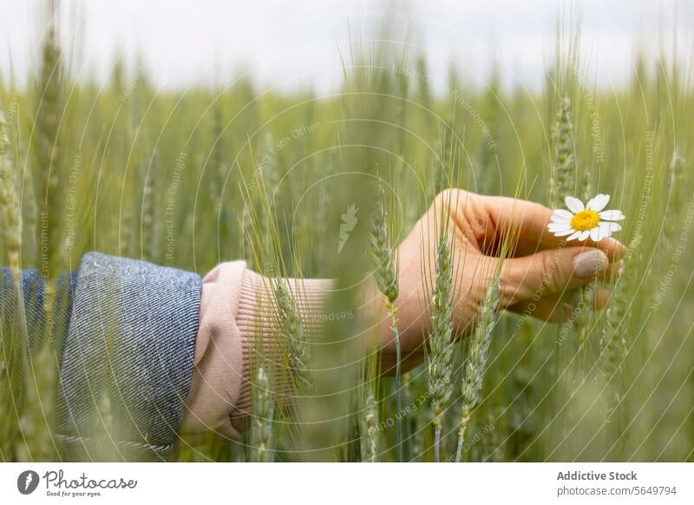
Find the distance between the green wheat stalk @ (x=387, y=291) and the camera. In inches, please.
I'd say 19.6 in.
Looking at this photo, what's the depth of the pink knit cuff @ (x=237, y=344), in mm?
560 mm or so.
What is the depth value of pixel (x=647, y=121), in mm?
552 mm.
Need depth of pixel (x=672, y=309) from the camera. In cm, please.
52.1 cm, roughly.
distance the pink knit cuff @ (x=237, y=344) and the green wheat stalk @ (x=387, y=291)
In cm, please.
roughly 11.9 cm
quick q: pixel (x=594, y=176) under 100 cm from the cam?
yes
